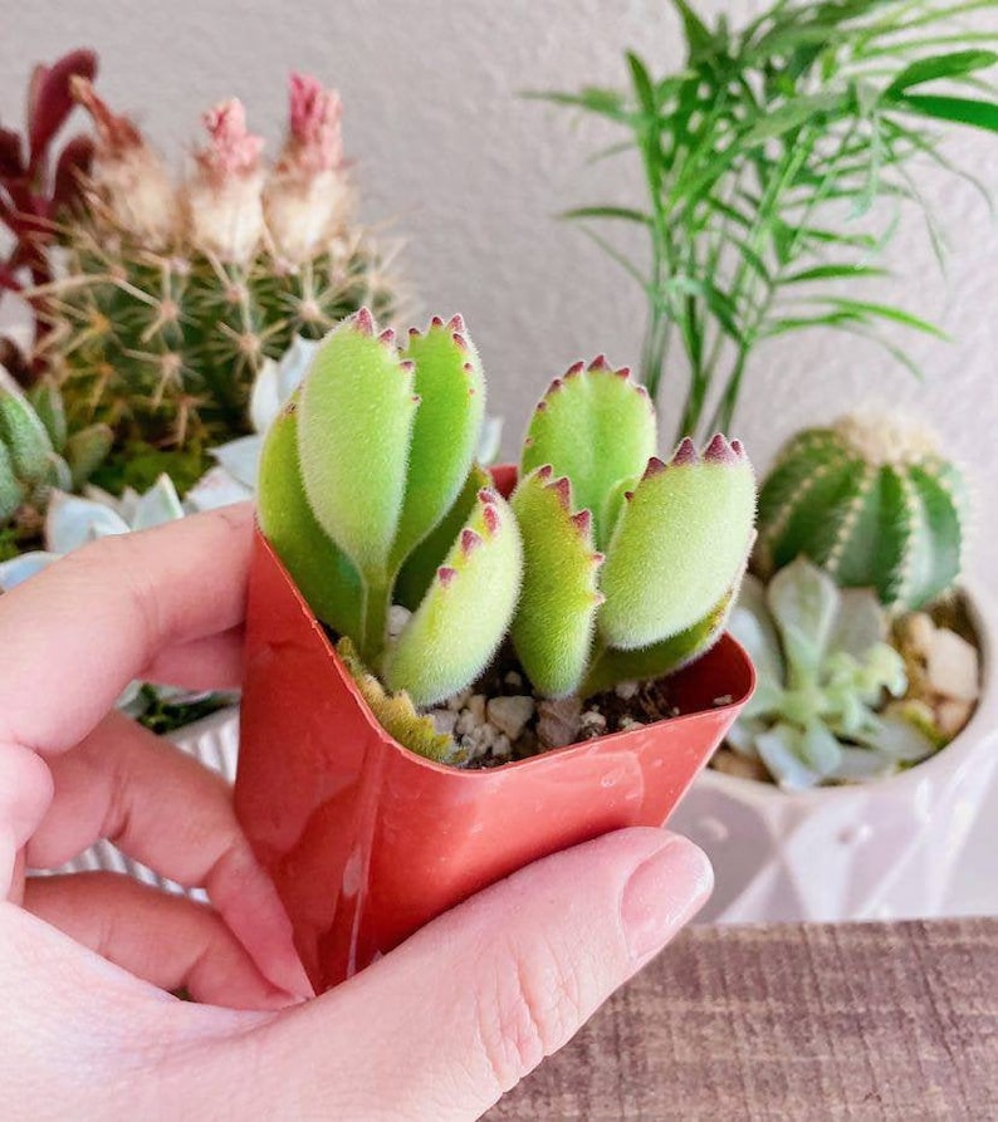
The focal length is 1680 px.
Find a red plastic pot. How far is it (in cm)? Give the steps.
Position in the image: (412, 807)
Edges: (235, 795), (699, 769)
Size in the image = sqrt((699 - 235)^2 + (795 - 769)^2) = 465 px
Actual size: about 5.8 cm
Distance from the camera = focal length * actual size / size in the image = 1680 * 5.8 / 465 = 21.0 cm
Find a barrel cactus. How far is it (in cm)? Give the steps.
Position in the image: (201, 272)
Edges: (77, 419), (341, 106)
Size in the image = sqrt((341 - 77)^2 + (419 - 106)^2) = 409 px
Actual size: about 7.8 cm
Distance from the camera = focal length * actual size / size in the image = 1680 * 7.8 / 409 = 32.0 cm
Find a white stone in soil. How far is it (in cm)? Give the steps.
Position in the image: (952, 666)
Edges: (939, 628), (964, 700)
Size in the image = sqrt((964 - 939)^2 + (700 - 628)^2) = 76 px
Actual size: about 1.6 cm
Distance from the camera = focal length * actual size / size in the image = 1680 * 1.6 / 76 = 35.4 cm
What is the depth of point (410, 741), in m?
0.196
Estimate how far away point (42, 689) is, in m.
0.232
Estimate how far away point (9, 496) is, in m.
0.301
